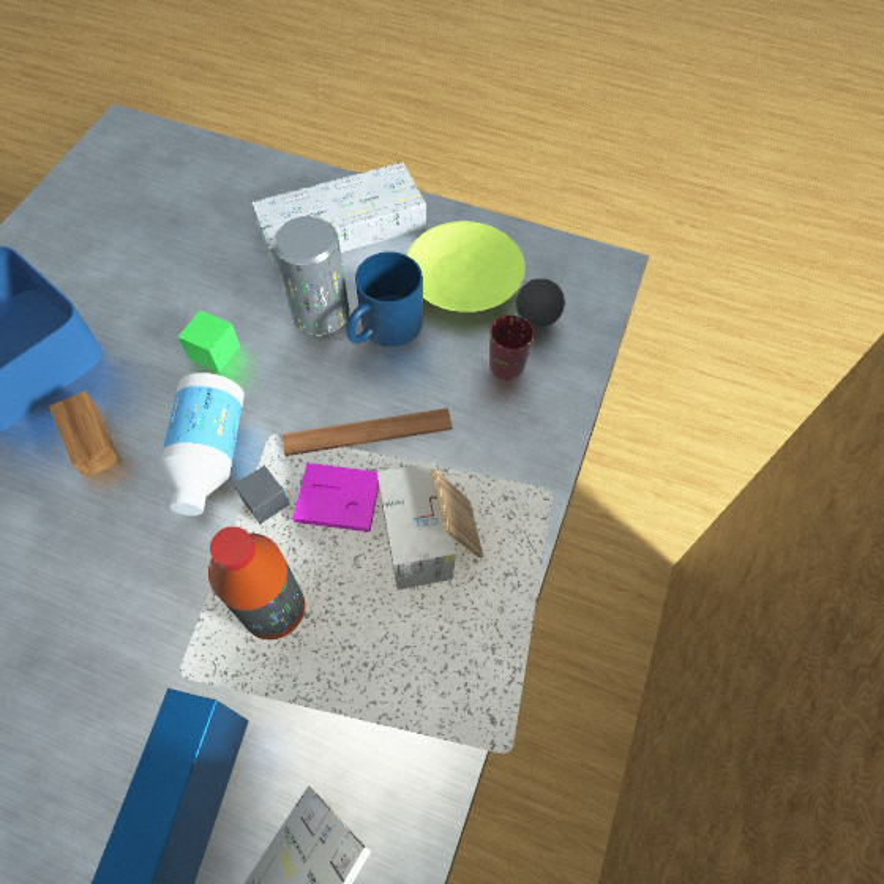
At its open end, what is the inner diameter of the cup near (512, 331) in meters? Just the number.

0.043

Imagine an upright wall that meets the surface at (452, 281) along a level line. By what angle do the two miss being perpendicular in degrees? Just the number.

0

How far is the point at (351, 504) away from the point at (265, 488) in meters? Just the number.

0.084

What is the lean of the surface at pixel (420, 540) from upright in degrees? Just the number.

90

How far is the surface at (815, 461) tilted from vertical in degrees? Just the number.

0

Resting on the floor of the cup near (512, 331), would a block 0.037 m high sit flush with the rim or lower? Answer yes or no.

yes

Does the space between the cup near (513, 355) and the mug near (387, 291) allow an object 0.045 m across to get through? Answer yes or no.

yes

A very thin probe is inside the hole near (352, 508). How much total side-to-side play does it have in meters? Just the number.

0.014

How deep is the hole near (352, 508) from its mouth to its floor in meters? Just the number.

0.005

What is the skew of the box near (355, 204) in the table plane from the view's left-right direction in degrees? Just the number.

22

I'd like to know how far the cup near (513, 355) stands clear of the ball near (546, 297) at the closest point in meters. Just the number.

0.028

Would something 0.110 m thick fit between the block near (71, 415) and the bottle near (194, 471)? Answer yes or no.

no

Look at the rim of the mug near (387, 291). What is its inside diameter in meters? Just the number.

0.067

